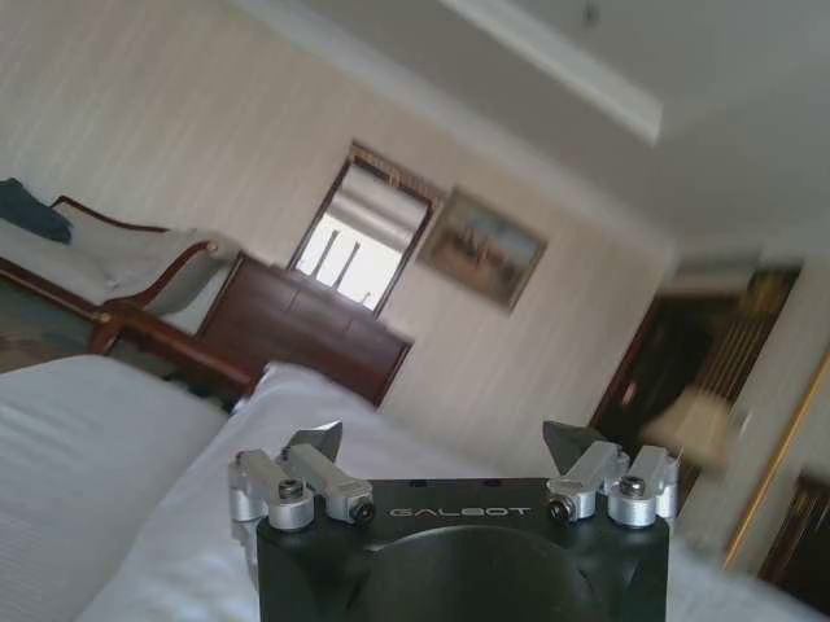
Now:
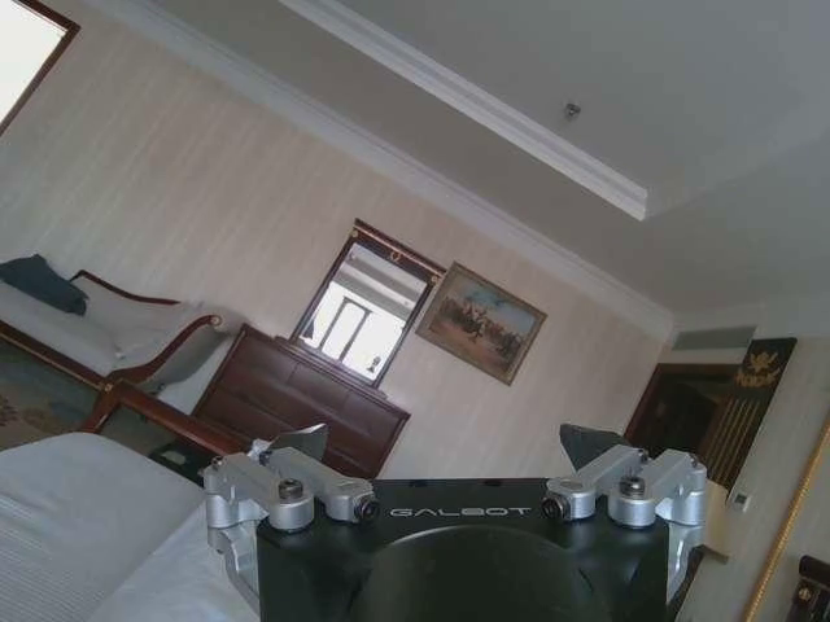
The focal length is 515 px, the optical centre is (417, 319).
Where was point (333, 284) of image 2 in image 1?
[328, 210]
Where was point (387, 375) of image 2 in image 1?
[387, 303]
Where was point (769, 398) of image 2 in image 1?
[771, 324]
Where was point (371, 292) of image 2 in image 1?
[369, 218]
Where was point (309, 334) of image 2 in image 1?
[303, 262]
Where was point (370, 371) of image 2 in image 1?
[367, 299]
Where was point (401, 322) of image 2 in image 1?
[397, 249]
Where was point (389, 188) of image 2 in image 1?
[387, 107]
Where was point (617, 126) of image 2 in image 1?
[638, 33]
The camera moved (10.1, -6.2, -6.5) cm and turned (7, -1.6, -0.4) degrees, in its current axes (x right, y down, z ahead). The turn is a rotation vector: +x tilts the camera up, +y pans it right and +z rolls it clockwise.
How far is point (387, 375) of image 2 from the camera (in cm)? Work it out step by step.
Same point in image 1: (387, 303)
Lens distortion: small
Corrected for the turn = (387, 303) rotated by (-7, 1.6, 0.4) degrees = (401, 366)
Disparity in x = 401 - 387 = 14 px
Pixels from centre = 401 - 417 = -16 px
Depth = (focal length * move right - pixels from centre * move ahead) / disparity = (515 * 10.1 - (-16) * (-6.5)) / 14 = (5201.5 - 104) / 14 = 5097.5 / 14 = 364.1 cm
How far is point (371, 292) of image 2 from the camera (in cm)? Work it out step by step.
Same point in image 1: (369, 218)
Lens distortion: small
Corrected for the turn = (369, 218) rotated by (-7, 1.6, 0.4) degrees = (385, 282)
Disparity in x = 385 - 371 = 14 px
Pixels from centre = 385 - 417 = -32 px
Depth = (focal length * move right - pixels from centre * move ahead) / disparity = (515 * 10.1 - (-32) * (-6.5)) / 14 = (5201.5 - 208) / 14 = 4993.5 / 14 = 356.7 cm
